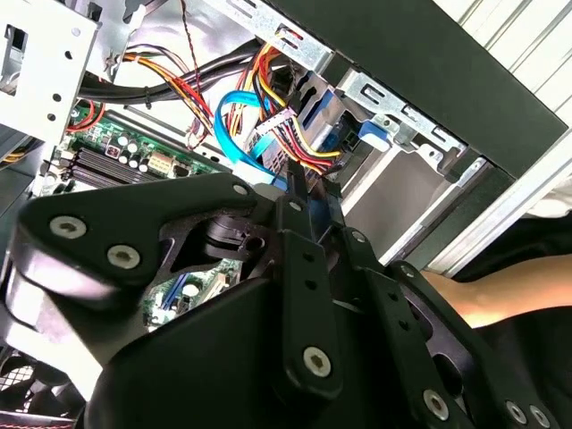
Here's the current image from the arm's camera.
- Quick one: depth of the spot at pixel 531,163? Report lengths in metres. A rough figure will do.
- The depth is 0.20 m.
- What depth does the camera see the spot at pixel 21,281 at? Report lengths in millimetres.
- Somewhere near 67 mm.
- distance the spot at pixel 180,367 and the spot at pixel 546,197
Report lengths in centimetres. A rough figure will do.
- Somewhere around 79 cm.
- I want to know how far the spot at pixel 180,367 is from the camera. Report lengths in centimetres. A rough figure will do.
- Close to 6 cm.
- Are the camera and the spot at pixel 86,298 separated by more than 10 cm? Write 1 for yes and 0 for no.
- 0
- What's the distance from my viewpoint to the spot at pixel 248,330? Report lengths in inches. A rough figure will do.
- Approximately 3 in.
